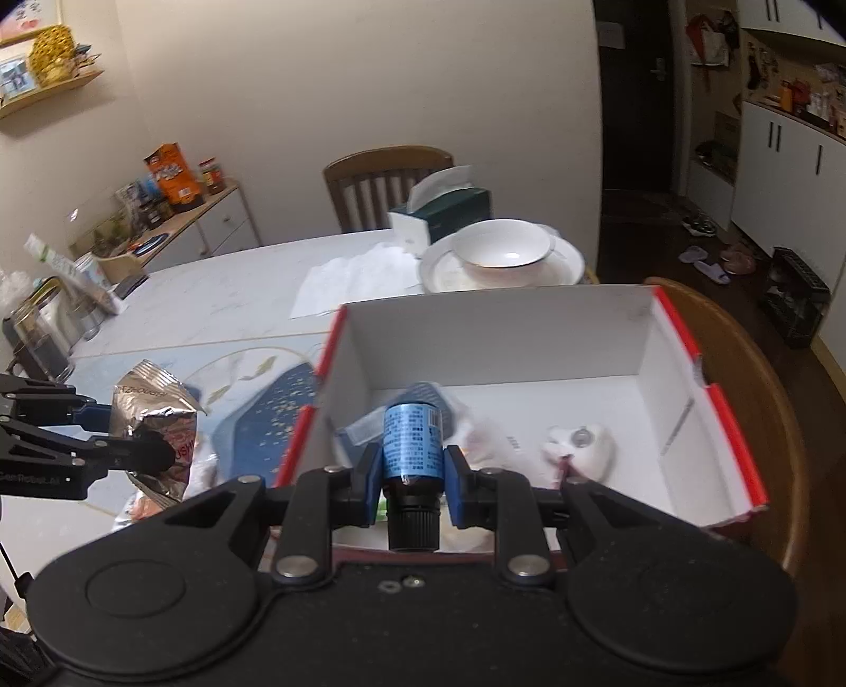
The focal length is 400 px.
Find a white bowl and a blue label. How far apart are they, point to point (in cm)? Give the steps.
White bowl: at (497, 251), depth ≈ 45.4 cm
Blue label: at (412, 449), depth ≈ 13.8 cm
Gap in the image plane ≈ 19.2 cm
Depth gap = 45.4 - 13.8 = 31.6 cm
Straight-line distance = √(gap in the image plane² + depth gap²) = √(19.2² + 31.6²) = 37.0 cm
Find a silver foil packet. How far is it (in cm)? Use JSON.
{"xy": [148, 399], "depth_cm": 19.1}
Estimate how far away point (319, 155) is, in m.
1.208
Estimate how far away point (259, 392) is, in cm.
43.8
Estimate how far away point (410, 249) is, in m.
0.602
